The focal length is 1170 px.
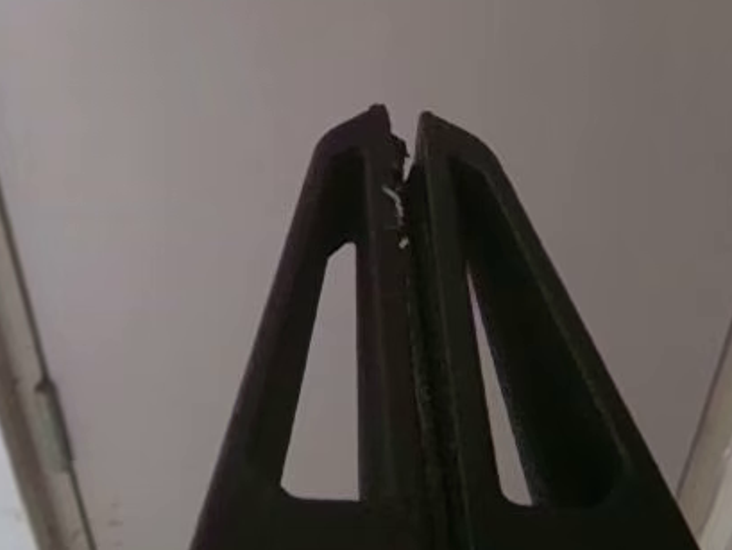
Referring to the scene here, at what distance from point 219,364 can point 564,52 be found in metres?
0.357

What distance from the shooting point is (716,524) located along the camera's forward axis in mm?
999

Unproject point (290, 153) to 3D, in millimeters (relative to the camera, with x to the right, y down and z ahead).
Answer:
(-49, -78, 735)

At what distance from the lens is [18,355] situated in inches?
34.36

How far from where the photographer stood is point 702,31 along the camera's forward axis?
679 mm

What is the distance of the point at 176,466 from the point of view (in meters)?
0.972

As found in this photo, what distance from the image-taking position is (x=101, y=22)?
0.665 meters

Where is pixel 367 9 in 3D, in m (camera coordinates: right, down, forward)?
(0.000, -0.153, 0.662)

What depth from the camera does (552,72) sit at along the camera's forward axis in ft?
2.284

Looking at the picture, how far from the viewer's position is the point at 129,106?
2.323ft

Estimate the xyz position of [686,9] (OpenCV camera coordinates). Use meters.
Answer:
(0.181, -0.152, 0.669)

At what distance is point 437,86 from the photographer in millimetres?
701

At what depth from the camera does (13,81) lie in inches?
27.31
